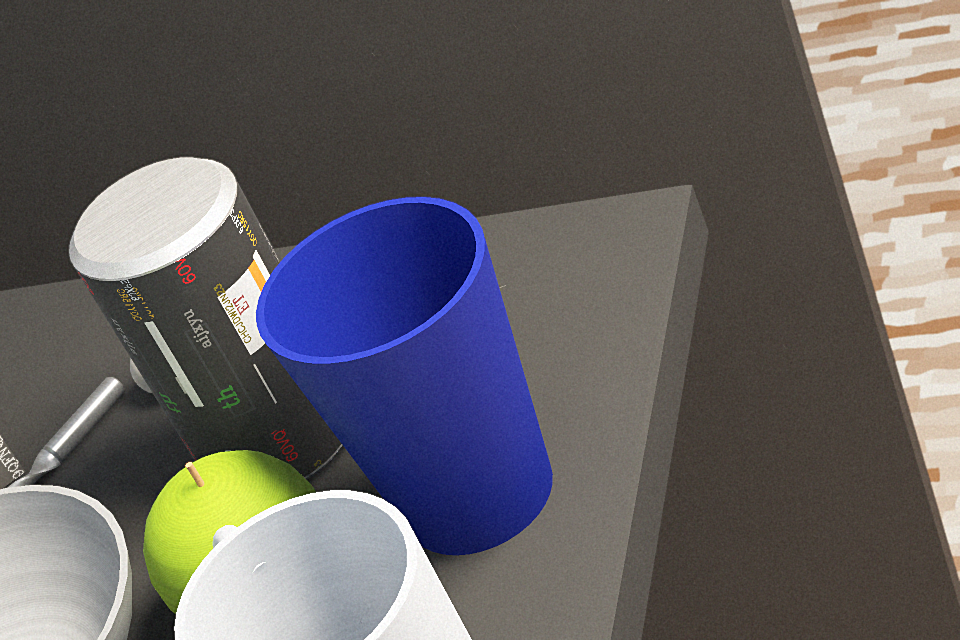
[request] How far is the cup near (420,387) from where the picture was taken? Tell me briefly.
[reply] It's roughly 632 millimeters from the lens.
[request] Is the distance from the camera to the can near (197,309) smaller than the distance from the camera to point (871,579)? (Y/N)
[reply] Y
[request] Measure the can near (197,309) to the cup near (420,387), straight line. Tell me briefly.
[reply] Straight line: 105 millimeters.
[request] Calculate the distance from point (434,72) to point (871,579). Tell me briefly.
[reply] The distance is about 461 millimeters.
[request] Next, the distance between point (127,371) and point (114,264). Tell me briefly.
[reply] Around 173 millimeters, point to point.
